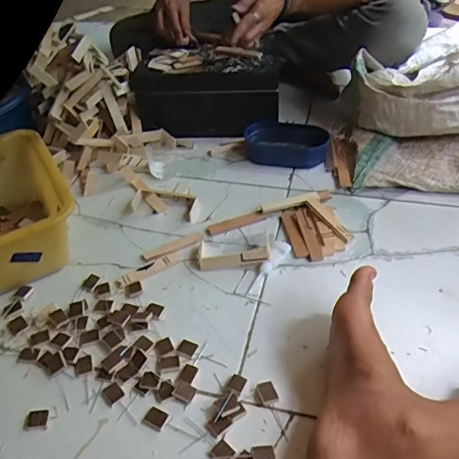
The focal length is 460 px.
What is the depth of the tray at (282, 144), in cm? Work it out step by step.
Endpoints: (244, 136), (328, 146)
True size ≈ 16.1 cm
Apparent size = √((328 - 244)² + (146 - 136)²) = 85 px
Distance from the camera = focal length · true size / apparent size = 460 · 16.1 / 85 = 87.1 cm
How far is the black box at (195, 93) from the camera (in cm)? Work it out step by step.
Endpoints: (134, 100), (278, 93)
True size ≈ 29.3 cm
Apparent size = √((278 - 134)² + (100 - 93)²) = 144 px
Distance from the camera = focal length · true size / apparent size = 460 · 29.3 / 144 = 93.6 cm
